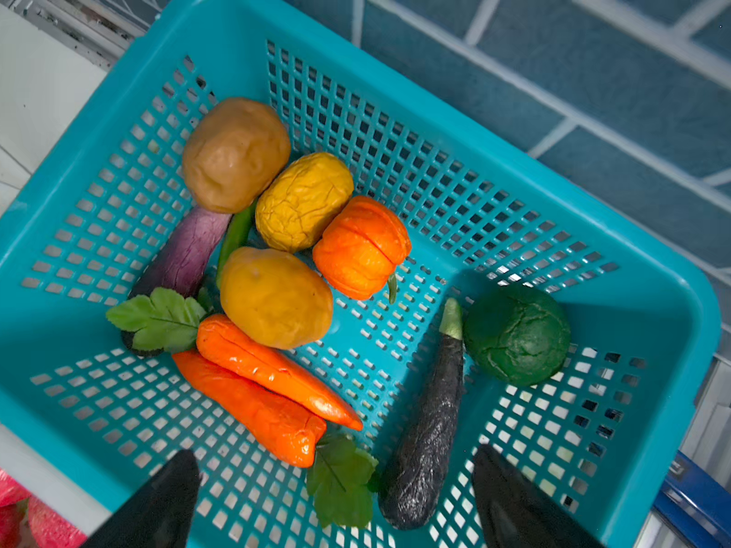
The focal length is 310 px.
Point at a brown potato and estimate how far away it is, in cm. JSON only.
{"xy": [236, 155], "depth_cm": 20.4}
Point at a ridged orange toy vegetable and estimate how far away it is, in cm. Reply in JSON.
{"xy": [227, 347], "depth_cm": 23.0}
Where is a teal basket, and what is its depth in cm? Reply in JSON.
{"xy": [501, 223], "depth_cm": 20.5}
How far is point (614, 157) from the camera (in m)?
0.159
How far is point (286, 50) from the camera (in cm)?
19.5
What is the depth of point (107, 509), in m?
0.153
